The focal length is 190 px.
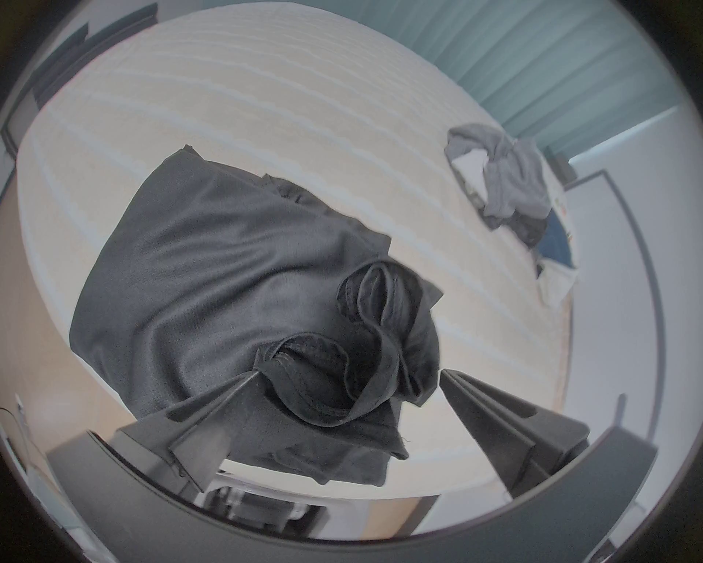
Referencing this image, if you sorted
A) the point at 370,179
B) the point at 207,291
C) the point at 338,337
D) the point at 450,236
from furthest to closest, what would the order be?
the point at 450,236, the point at 370,179, the point at 338,337, the point at 207,291

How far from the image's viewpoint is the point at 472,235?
10.49 inches

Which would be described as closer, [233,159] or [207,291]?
[207,291]

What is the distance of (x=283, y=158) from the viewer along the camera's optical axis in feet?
0.553

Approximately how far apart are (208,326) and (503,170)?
407 mm

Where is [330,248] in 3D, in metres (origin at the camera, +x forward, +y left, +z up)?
(0.146, 0.015, 0.025)

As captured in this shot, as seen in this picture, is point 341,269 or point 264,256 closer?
point 264,256

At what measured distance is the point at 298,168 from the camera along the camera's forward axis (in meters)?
0.173

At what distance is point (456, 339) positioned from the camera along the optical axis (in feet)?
0.701

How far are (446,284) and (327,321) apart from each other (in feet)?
0.529

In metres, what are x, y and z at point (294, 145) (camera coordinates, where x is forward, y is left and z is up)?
(0.176, 0.060, 0.148)

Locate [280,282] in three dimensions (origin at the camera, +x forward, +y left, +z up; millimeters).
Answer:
(127, 48, -1)

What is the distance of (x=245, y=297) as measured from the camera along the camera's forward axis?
4.60 inches

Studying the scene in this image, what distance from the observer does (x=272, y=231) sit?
0.125 metres

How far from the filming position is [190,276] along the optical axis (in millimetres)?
103

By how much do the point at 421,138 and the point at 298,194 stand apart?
27.2 cm

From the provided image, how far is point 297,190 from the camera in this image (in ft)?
0.489

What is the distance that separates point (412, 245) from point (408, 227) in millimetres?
22

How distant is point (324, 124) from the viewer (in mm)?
197

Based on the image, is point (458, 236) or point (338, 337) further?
point (458, 236)

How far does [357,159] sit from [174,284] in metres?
0.221

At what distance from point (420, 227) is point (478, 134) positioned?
28.4 centimetres

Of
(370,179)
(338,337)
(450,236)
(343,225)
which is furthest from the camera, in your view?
(450,236)
